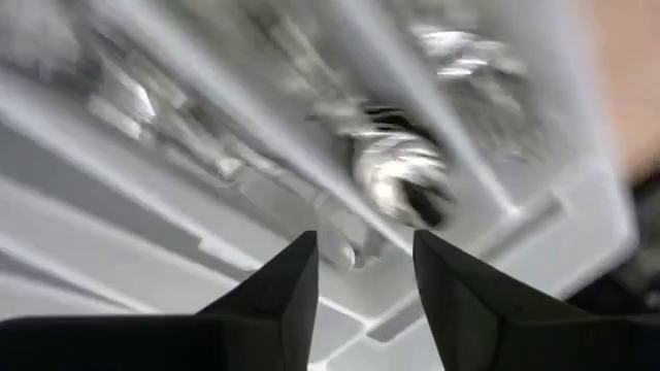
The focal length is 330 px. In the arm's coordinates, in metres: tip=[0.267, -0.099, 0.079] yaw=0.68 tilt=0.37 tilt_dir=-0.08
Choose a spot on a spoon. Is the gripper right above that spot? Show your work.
Spoon: pixel (397, 170)
Going straight down, the gripper lands at: (318, 153)
Offset right in the picture ~ 0.038 m
Offset up in the picture ~ -0.010 m
Picture right, in the arm's axes = (cos(yaw), sin(yaw)) = (cos(0.68), sin(0.68)) = (0.778, 0.629)
Picture up, in the arm's axes = (-sin(yaw), cos(yaw)) = (-0.629, 0.778)
Move = offset right * picture right + offset up * picture up = 0.038 * (0.778, 0.629) + (-0.010) * (-0.629, 0.778) = (0.036, 0.016) m
New position = tip + move = (0.267, -0.099) + (0.036, 0.016) = (0.303, -0.083) m
Length of the move = sqrt(0.036**2 + 0.016**2) = 0.039 m
Lined up (within 0.02 m)? 0.039 >= 0.02, so no
